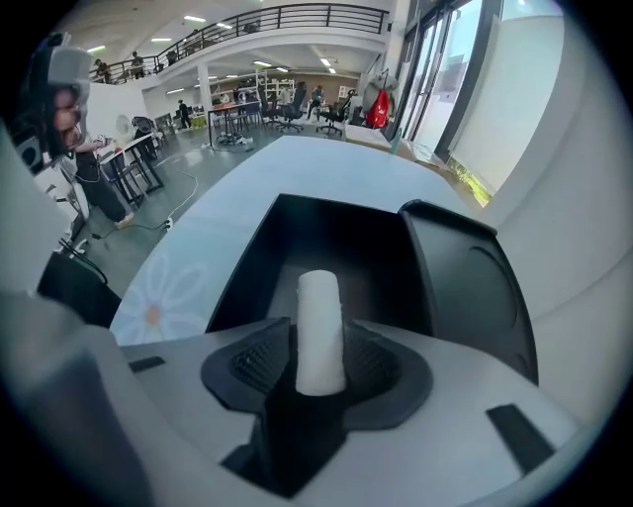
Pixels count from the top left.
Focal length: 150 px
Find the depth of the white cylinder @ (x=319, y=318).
9.6 centimetres

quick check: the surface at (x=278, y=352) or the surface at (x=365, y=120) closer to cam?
the surface at (x=278, y=352)

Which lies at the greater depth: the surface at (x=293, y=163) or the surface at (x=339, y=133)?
the surface at (x=339, y=133)

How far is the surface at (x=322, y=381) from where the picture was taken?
7.7 centimetres

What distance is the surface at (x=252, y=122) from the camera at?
338.9 centimetres

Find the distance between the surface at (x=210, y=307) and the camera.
12.6 centimetres

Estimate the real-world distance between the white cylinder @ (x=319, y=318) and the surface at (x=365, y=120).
304.2 centimetres

